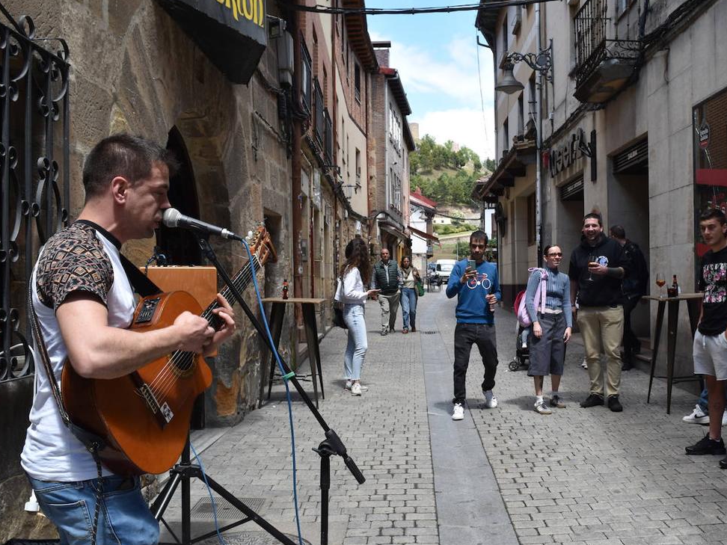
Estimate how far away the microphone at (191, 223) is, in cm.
236.7
